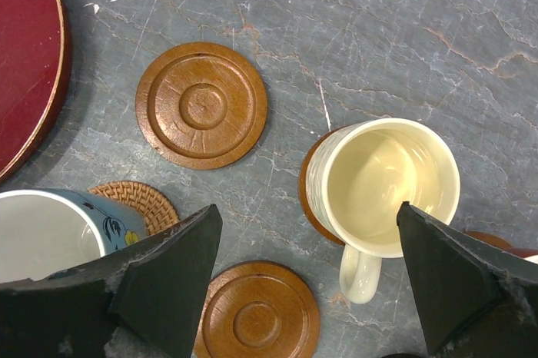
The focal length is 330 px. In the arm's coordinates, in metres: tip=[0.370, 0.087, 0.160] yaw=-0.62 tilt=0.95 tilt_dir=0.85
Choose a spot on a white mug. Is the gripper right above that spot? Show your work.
White mug: pixel (383, 164)
Where the gripper would land: (288, 202)
Error right in the picture ≈ 0.082 m
Error up in the picture ≈ 0.034 m
Picture right, in the arm's axes = (cos(yaw), sin(yaw)) = (cos(-0.62), sin(-0.62)) = (0.814, -0.581)
Picture up, in the arm's axes = (-sin(yaw), cos(yaw)) = (0.581, 0.814)
Move = error right * picture right + error up * picture up = 0.082 * (0.814, -0.581) + 0.034 * (0.581, 0.814) = (0.087, -0.020) m
New position = tip + move = (0.370, 0.087) + (0.087, -0.020) = (0.457, 0.067) m
Distance to move = sqrt(0.087^2 + (-0.020)^2) = 0.089 m
Lined up (within 0.02 m)? 0.089 >= 0.02, so no
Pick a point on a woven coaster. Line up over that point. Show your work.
Woven coaster: pixel (131, 193)
Where the gripper would land: (288, 202)
Error right in the picture ≈ -0.133 m
Error up in the picture ≈ 0.009 m
Picture right, in the arm's axes = (cos(yaw), sin(yaw)) = (cos(-0.62), sin(-0.62)) = (0.814, -0.581)
Picture up, in the arm's axes = (-sin(yaw), cos(yaw)) = (0.581, 0.814)
Move = error right * picture right + error up * picture up = -0.133 * (0.814, -0.581) + 0.009 * (0.581, 0.814) = (-0.103, 0.085) m
New position = tip + move = (0.370, 0.087) + (-0.103, 0.085) = (0.267, 0.172) m
Distance to move = sqrt((-0.103)^2 + 0.085^2) = 0.134 m
Lined up before the move (within 0.02 m)? 0.134 >= 0.02, so no
